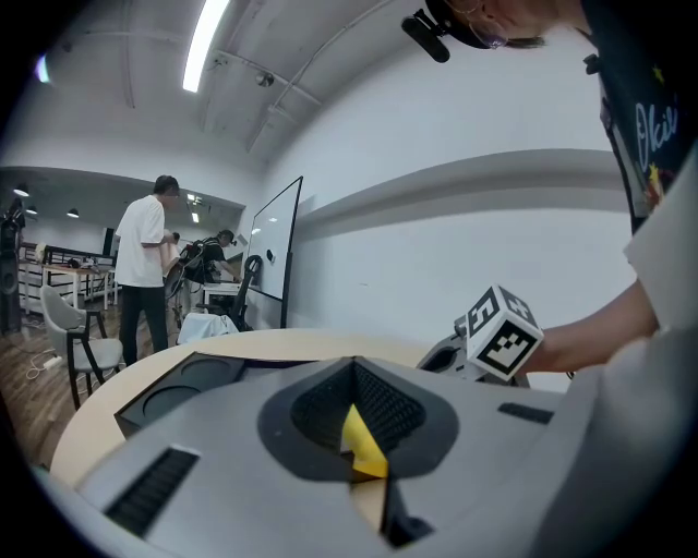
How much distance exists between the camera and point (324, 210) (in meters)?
1.117

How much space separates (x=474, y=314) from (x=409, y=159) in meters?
0.761

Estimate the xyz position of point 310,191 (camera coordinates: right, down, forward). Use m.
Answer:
(-0.316, -0.695, 1.197)

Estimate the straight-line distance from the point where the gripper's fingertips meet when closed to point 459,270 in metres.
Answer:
0.686

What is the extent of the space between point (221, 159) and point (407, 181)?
9.771 feet

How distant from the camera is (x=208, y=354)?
0.760ft

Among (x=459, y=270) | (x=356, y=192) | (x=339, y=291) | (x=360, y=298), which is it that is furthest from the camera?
(x=339, y=291)

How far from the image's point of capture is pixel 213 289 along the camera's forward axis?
5.429 ft

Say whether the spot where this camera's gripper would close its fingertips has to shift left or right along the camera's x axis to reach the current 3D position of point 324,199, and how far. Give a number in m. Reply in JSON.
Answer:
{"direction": "left", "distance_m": 0.182}

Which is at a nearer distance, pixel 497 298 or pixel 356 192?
pixel 497 298

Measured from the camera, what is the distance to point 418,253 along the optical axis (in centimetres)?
75.0

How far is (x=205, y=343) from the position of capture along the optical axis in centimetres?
40.0

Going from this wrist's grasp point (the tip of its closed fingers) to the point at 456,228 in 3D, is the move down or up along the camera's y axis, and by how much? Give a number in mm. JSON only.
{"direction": "up", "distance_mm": 275}

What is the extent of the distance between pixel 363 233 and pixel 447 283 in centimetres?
56.8

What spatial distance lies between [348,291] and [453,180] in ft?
2.726

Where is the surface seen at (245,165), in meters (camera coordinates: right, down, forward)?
(-1.763, -1.928, 2.185)

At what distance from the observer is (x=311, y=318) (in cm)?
127.6

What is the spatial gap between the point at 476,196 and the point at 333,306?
1.024 m

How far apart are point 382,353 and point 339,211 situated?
0.954 metres

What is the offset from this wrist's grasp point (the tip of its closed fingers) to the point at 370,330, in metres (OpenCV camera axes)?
(0.105, 0.240, 0.782)

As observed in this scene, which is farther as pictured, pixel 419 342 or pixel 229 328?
pixel 229 328

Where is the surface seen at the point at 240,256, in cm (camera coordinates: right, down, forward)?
(-224.1, -44.9, 299.2)

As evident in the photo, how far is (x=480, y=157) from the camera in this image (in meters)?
0.437

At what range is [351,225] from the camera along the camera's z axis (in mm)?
1068

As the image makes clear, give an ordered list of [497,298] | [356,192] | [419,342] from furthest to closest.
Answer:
[356,192], [419,342], [497,298]

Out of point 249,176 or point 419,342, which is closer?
point 419,342

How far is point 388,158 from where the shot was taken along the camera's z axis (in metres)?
0.717
